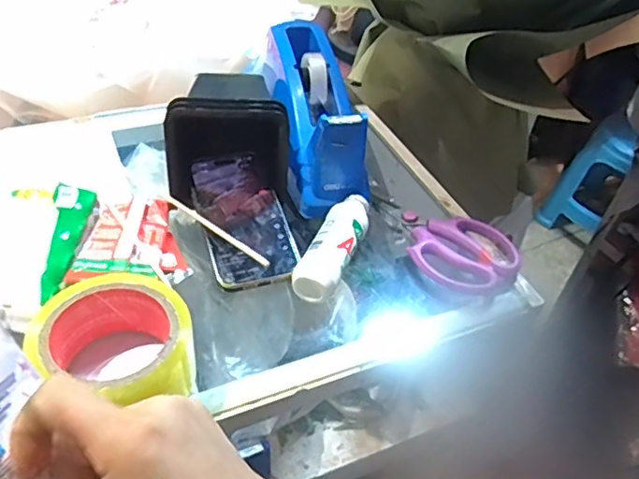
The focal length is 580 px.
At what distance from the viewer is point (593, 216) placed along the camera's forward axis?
65.41 inches

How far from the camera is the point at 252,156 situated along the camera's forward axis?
558mm

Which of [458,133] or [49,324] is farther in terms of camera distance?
[458,133]

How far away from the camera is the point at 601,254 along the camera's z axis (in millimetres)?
904

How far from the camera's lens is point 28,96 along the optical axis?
784mm

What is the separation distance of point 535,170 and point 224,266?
6.383 ft

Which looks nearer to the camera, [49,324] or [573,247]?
[49,324]

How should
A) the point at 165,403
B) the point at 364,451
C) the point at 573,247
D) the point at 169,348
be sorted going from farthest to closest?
1. the point at 573,247
2. the point at 364,451
3. the point at 169,348
4. the point at 165,403

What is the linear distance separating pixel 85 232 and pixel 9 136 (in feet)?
0.735

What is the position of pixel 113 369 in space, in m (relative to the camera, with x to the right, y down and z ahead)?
(-0.148, 0.093, 0.418)

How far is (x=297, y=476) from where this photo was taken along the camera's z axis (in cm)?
54.1

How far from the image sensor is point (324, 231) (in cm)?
49.0

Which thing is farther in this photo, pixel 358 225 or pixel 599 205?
pixel 599 205

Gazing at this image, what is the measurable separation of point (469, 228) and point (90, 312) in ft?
1.125

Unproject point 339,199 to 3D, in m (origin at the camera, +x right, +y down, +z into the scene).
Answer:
(0.018, -0.037, 0.544)

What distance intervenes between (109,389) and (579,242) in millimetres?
1642

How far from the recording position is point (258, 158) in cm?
55.8

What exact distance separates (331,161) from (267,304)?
141 mm

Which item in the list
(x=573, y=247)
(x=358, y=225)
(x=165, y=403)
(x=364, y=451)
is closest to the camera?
(x=165, y=403)

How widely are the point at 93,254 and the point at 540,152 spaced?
1977 mm

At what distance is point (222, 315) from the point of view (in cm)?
49.8

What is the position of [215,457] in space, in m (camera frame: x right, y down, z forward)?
(-0.043, 0.091, 0.243)

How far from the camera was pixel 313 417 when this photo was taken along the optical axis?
0.580 metres
